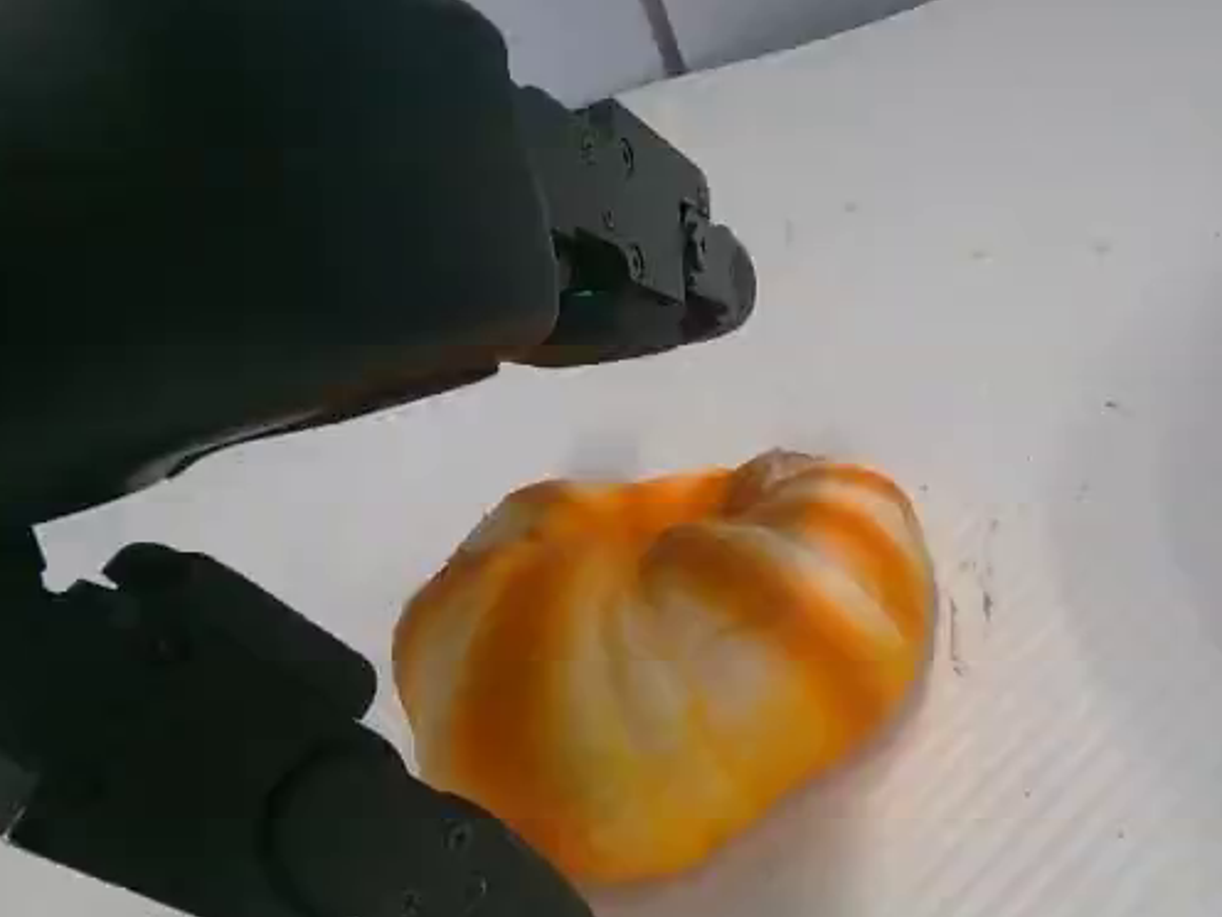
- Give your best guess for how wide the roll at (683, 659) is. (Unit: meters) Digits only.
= 0.098
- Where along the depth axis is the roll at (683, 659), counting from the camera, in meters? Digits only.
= 0.165
